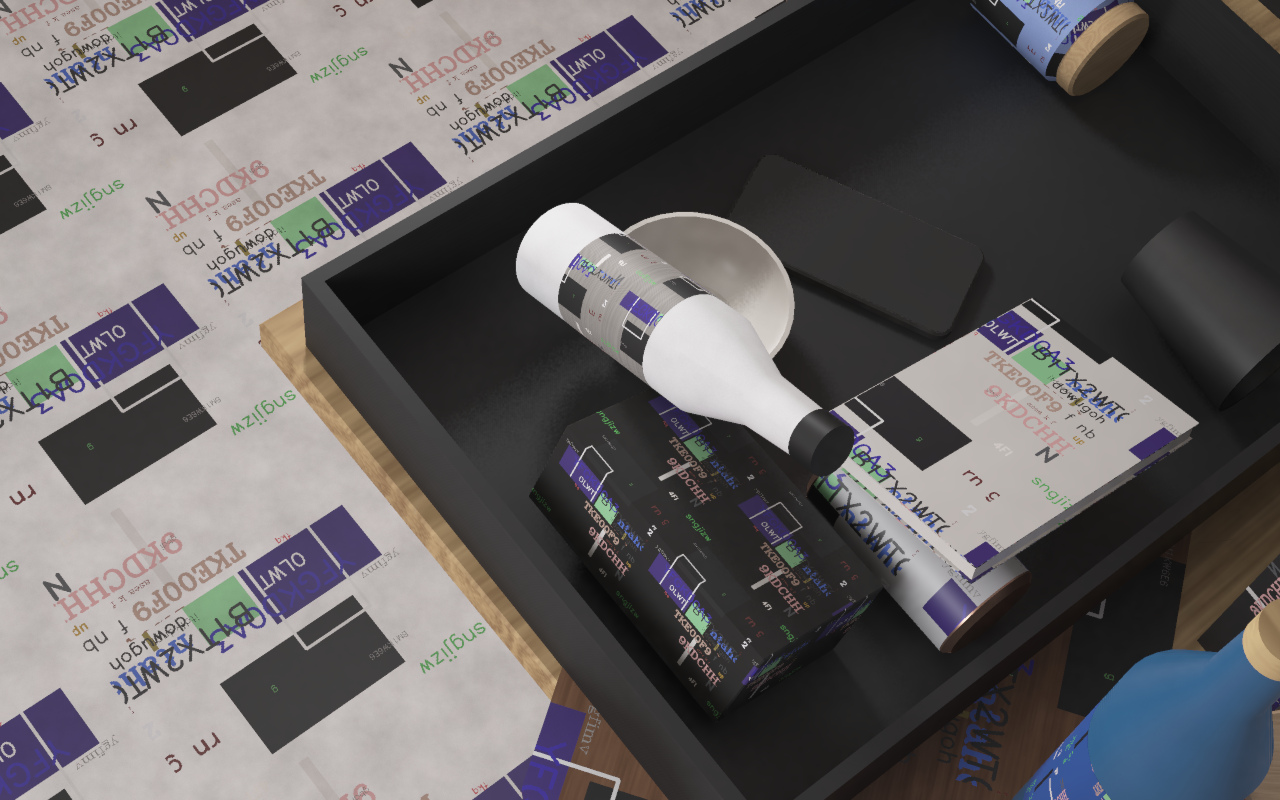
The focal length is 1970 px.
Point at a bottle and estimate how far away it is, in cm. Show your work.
Pixel: (672, 333)
Endpoints: (654, 389), (720, 300)
Span in pixels = √((720 − 654)² + (389 − 300)²) = 111 px
True span ≈ 5.9 cm
Depth = focal length × true span ÷ span in pixels = 1970 × 5.9 ÷ 111 = 104.7 cm
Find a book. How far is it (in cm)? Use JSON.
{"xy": [1005, 437], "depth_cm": 108.2}
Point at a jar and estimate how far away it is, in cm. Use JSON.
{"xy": [1069, 36], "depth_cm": 125.8}
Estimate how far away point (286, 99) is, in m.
2.395
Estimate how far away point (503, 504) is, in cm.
104.0
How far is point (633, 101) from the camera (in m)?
1.178
